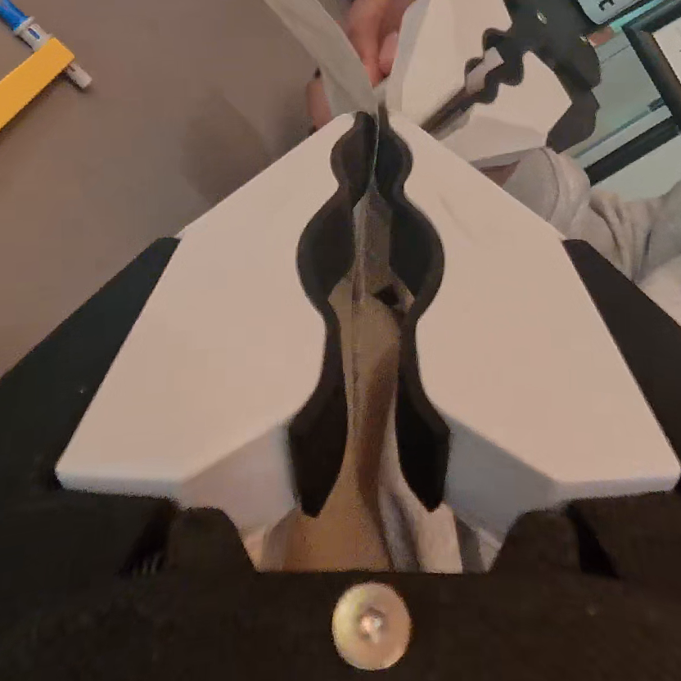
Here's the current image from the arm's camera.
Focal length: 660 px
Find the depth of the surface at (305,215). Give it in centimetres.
9.8 centimetres
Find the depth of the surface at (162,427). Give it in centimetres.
7.5 centimetres
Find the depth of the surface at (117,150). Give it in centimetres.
19.9 centimetres
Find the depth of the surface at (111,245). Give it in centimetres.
18.2 centimetres
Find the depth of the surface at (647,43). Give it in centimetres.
65.4 centimetres
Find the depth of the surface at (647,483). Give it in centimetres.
6.8 centimetres
